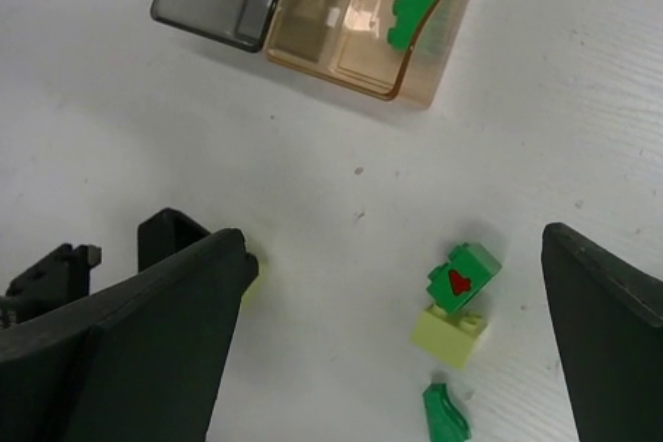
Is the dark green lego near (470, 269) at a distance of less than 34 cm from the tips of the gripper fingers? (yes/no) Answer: yes
